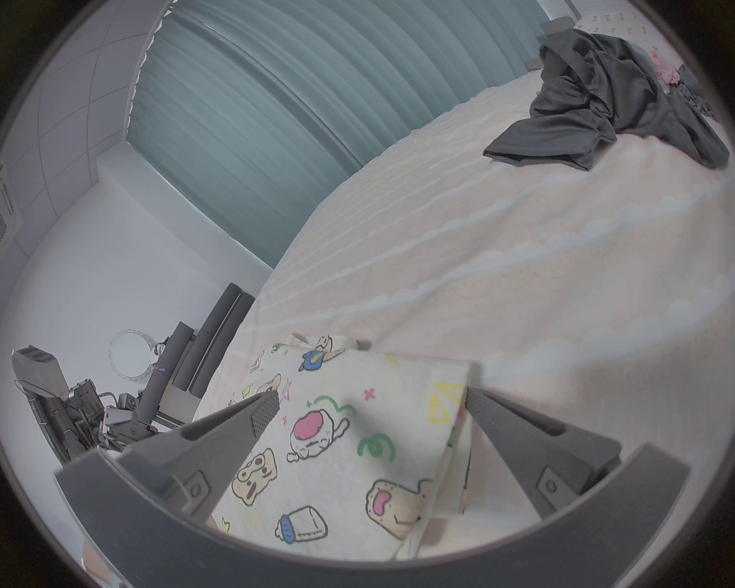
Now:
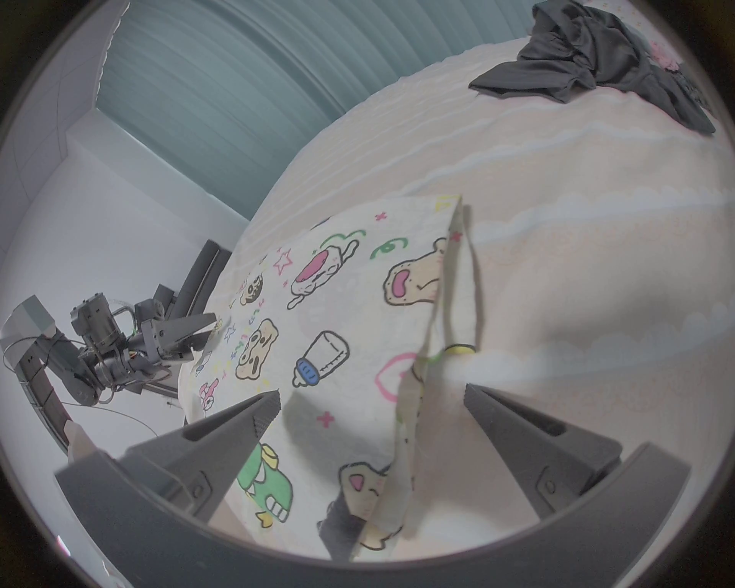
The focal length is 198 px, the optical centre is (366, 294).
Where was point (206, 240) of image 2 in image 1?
[228, 283]
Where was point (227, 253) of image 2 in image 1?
[249, 297]
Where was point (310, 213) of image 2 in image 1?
[325, 290]
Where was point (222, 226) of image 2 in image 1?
[245, 270]
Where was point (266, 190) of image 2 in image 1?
[287, 238]
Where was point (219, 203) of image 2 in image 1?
[242, 248]
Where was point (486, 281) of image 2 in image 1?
hidden
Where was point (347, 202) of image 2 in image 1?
[361, 289]
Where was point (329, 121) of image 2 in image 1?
[347, 175]
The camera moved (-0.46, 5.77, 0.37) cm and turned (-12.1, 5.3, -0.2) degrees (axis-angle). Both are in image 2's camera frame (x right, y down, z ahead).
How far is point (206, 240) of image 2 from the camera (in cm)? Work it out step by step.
Match in image 1: (228, 283)
Lens distortion: too large to triangulate
Depth by eye ≈ 167.8 cm
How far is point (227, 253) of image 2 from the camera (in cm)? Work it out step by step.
Match in image 1: (249, 297)
Lens distortion: too large to triangulate
Depth by eye ≈ 182.5 cm
